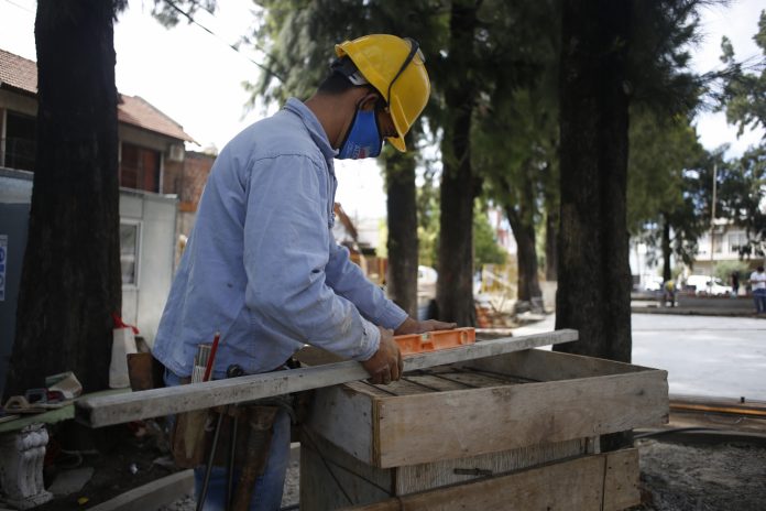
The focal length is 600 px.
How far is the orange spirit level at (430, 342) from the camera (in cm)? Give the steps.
Edge pixels: (398, 345), (475, 335)
Physical size ≈ 30.5 cm
Size in pixels = √((475 - 398)² + (345 - 335)²) = 78 px
Distance from the camera = focal length · physical size / size in pixels = 600 · 30.5 / 78 = 234.6 cm
